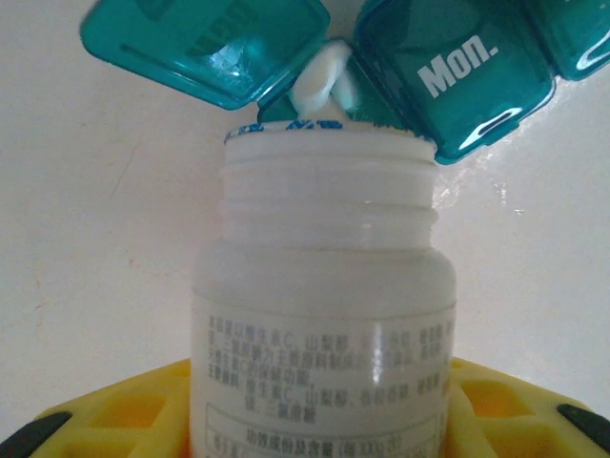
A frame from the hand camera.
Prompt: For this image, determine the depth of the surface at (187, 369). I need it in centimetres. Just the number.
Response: 7.8

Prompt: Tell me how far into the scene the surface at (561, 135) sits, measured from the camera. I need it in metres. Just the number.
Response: 0.104

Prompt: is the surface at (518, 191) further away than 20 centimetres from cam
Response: No

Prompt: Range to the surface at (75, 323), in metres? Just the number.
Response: 0.155

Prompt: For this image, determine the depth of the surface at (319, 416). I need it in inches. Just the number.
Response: 2.0

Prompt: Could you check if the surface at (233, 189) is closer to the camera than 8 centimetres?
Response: Yes

